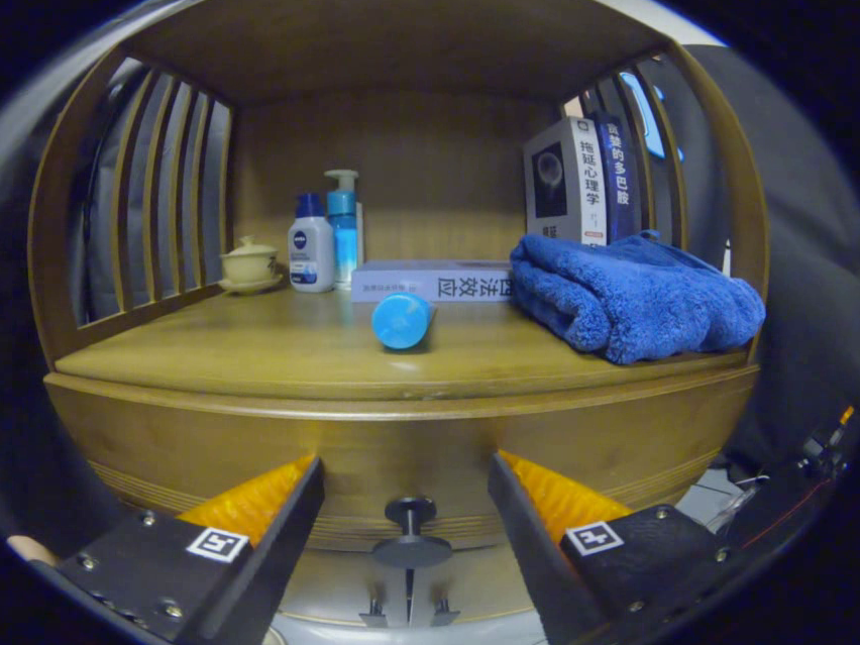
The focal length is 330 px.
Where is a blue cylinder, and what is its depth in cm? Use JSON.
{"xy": [401, 320], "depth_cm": 18.0}
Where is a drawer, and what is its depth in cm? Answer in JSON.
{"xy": [400, 455], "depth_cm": 14.0}
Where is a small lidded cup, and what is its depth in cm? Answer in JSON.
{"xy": [249, 264], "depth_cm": 37.4}
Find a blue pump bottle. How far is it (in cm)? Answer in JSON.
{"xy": [343, 222], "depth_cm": 38.5}
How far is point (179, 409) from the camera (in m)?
0.132
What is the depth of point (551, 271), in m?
0.219
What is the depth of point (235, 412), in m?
0.134
